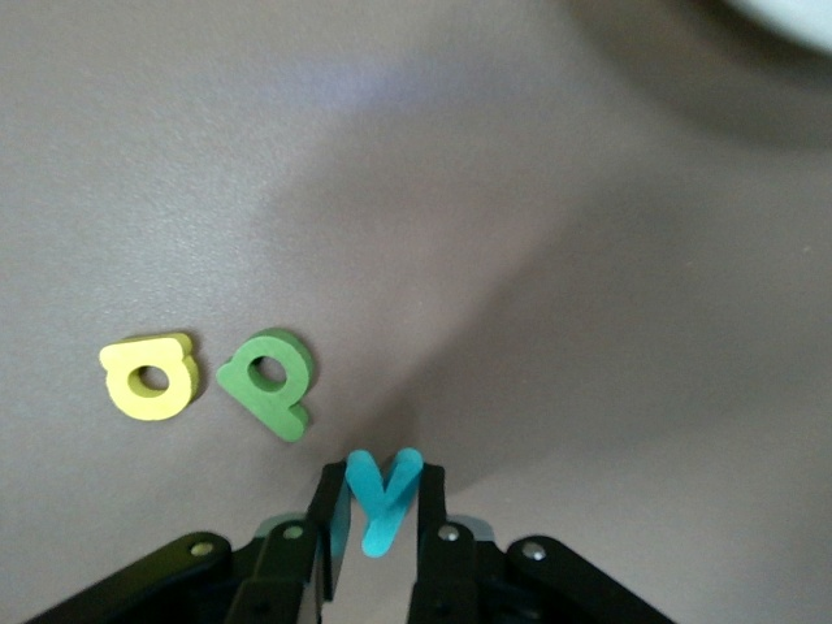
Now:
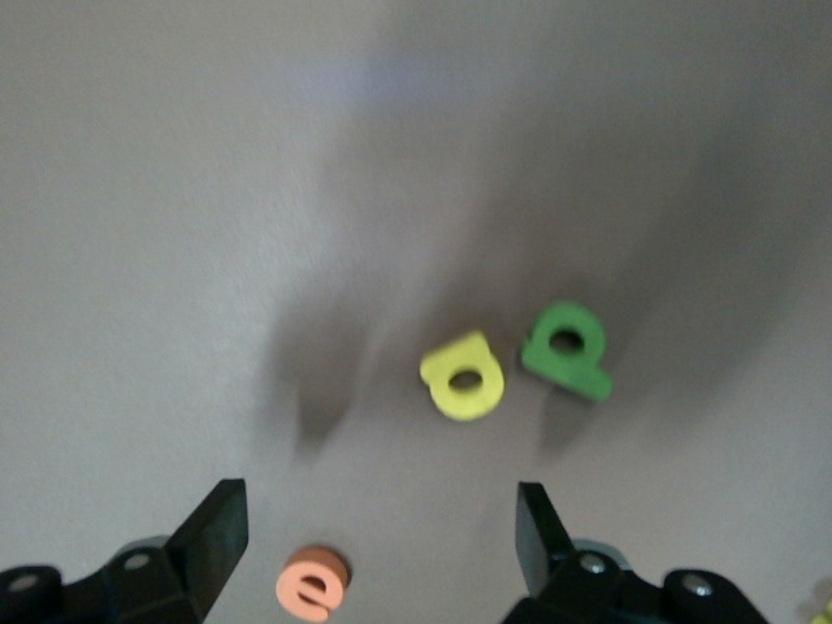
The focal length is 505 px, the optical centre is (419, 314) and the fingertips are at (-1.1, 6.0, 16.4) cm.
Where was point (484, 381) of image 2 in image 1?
[170, 386]
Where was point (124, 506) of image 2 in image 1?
out of view
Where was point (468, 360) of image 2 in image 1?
[157, 360]
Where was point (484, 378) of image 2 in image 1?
[170, 383]
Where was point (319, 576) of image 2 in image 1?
out of view
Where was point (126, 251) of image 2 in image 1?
out of view
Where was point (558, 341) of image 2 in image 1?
[264, 369]
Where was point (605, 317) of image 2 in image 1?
[322, 363]
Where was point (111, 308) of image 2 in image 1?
out of view
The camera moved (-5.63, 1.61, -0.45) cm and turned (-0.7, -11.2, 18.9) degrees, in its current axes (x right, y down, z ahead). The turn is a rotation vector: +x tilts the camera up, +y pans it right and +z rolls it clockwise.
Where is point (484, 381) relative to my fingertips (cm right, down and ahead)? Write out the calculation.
Same point in image 1: (170, 386)
Lens distortion: small
With the camera's turn undone = (170, 386) rotated by (0.7, 11.2, -18.9) degrees = (314, 431)
Disparity in x = 314 - 484 = -170 px
Pixels from centre = 314 - 419 = -105 px
Depth = (focal length × move right - pixels from centre × move ahead) / disparity = (505 × (-5.63) - (-105) × (-0.45)) / (-170) = (-2843.15 - 47.25) / (-170) = -2890.4 / (-170) = 17.0 cm
Right of the camera = (x - centre x) × depth / focal length = (484 - 419) × 17.0 / 505 = 2.2 cm
Down from the camera = (y - centre y) × depth / focal length = (381 - 314) × 17.0 / 505 = 2.3 cm
Offset = (right, down, depth) - fingertips = (2.2, 2.3, 17.0) - (-1.1, 6.0, 16.4) = (3.3, -3.7, 0.6) cm
Between the fingers? no
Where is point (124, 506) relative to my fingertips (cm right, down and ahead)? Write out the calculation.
Same point in image 1: out of view, so can't triangulate
Depth by eye ≈ 19.0 cm
Right of the camera ≈ -11.3 cm
Down from the camera ≈ 7.3 cm
Offset = (right, down, depth) - fingertips = (-11.3, 7.3, 19.0) - (-1.1, 6.0, 16.4) = (-10.2, 1.3, 2.6) cm
Between the fingers? no
